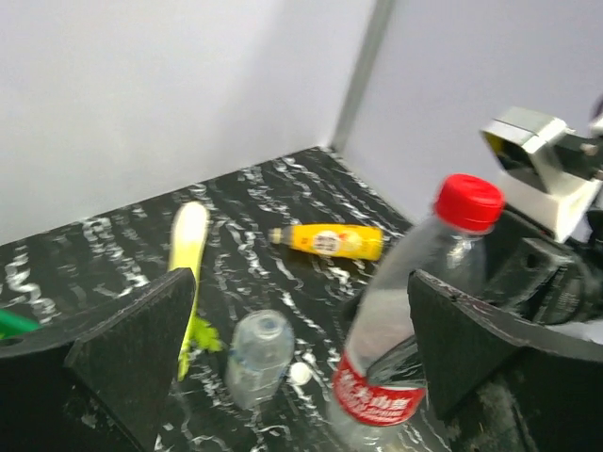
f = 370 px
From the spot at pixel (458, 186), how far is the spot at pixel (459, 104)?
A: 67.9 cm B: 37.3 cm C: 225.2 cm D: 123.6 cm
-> A
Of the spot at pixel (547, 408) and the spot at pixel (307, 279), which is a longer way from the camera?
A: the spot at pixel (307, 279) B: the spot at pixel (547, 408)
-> A
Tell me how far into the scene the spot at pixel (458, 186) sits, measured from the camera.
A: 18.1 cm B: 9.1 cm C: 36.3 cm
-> A
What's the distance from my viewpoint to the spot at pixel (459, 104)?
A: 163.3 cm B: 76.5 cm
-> B
